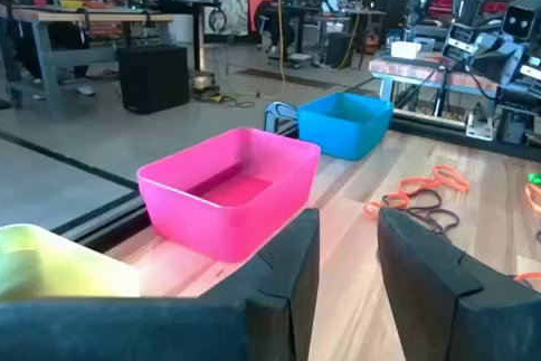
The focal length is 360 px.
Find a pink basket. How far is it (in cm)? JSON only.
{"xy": [224, 191], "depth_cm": 45.6}
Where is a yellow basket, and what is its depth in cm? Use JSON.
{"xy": [22, 264], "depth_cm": 25.1}
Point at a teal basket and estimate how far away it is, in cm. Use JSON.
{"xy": [329, 119], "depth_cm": 57.4}
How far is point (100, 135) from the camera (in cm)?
276.4
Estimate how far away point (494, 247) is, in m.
0.403
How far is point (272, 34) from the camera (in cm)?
485.0
